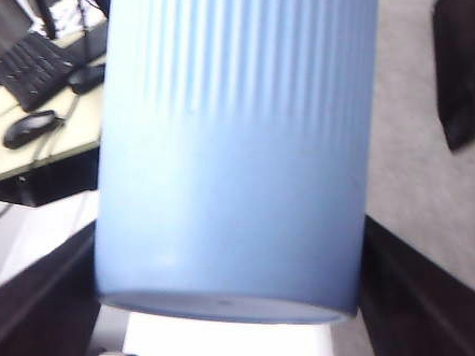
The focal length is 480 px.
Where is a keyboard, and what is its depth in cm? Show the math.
Position in the image: (36, 68)
Endpoints: (10, 92), (58, 47)
Size in pixels = √((58 − 10)² + (92 − 47)²) = 66 px
True size ≈ 14.4 cm
Depth = focal length × true size ÷ size in pixels = 480 × 14.4 ÷ 66 = 104.7 cm
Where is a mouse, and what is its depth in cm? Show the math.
Position in the image: (42, 122)
Endpoints: (3, 142), (55, 114)
Size in pixels = √((55 − 3)² + (142 − 114)²) = 59 px
True size ≈ 10.5 cm
Depth = focal length × true size ÷ size in pixels = 480 × 10.5 ÷ 59 = 85.4 cm
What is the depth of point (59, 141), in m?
0.82
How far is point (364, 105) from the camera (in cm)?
9.8
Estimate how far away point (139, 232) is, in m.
0.09
